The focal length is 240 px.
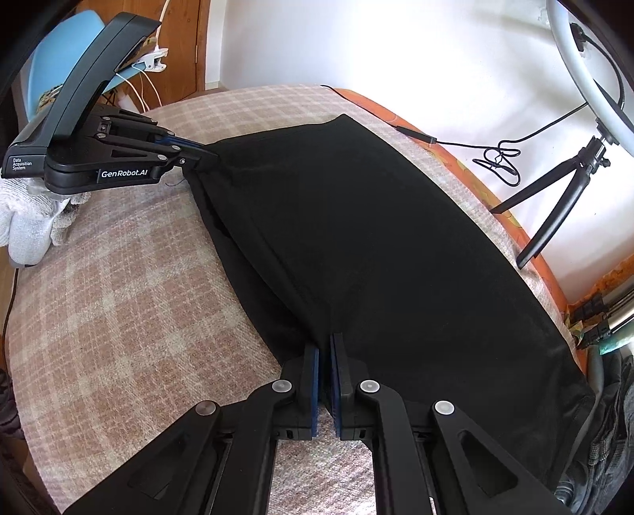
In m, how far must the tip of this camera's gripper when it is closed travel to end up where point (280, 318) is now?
0.03

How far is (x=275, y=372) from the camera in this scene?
0.12 meters

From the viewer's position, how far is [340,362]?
91 mm

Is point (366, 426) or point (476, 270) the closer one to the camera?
point (366, 426)

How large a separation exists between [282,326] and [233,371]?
1.49 inches

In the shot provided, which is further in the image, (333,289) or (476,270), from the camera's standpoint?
(476,270)

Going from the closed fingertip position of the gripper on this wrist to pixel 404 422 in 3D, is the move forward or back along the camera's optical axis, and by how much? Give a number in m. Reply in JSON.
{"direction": "back", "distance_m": 0.071}

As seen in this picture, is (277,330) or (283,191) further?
(283,191)

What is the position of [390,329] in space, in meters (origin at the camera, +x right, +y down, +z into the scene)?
(0.044, 0.033, 0.144)

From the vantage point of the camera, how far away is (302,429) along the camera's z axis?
0.207ft

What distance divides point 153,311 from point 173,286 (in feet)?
0.07

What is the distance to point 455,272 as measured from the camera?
17.8 centimetres

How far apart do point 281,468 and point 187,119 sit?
0.39 meters

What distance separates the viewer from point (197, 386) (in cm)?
11.0

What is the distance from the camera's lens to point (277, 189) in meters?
0.18

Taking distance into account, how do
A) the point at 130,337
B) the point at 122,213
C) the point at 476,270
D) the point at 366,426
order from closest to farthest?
the point at 366,426 < the point at 130,337 < the point at 122,213 < the point at 476,270

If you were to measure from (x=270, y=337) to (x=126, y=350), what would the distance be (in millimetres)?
92

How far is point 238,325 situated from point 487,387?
176 millimetres

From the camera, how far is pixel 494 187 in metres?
0.31

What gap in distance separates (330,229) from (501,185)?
333mm

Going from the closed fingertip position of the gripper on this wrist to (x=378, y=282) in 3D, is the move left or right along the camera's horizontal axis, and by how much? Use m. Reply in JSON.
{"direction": "right", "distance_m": 0.038}

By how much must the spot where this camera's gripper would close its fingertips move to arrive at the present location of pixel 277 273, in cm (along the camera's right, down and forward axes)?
(-2.6, -3.8, 1.4)

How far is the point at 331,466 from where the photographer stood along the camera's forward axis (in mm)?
103

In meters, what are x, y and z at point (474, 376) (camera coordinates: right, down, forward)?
(0.109, 0.071, 0.136)

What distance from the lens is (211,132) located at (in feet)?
0.76

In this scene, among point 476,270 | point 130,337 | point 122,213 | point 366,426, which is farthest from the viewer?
point 476,270

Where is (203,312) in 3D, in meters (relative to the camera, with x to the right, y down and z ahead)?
(-0.068, 0.022, 0.131)
